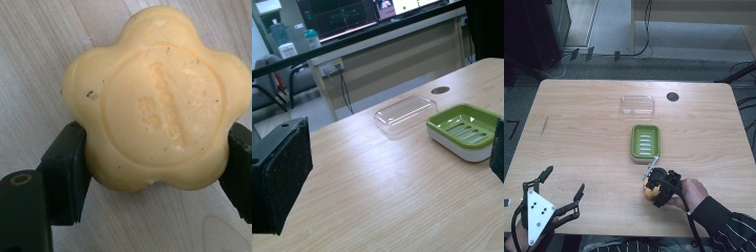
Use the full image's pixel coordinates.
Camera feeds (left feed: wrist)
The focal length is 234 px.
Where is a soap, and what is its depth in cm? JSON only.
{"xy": [156, 99], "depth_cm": 6.2}
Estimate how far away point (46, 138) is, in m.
0.10
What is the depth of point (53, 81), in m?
0.10
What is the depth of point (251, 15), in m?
0.10
